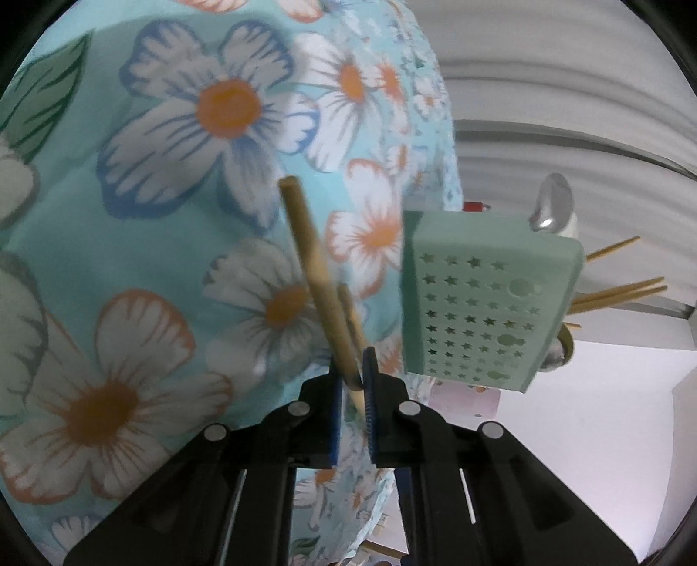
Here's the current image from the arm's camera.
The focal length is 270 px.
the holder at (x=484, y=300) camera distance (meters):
0.179
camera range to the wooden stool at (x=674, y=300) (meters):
wooden stool not found
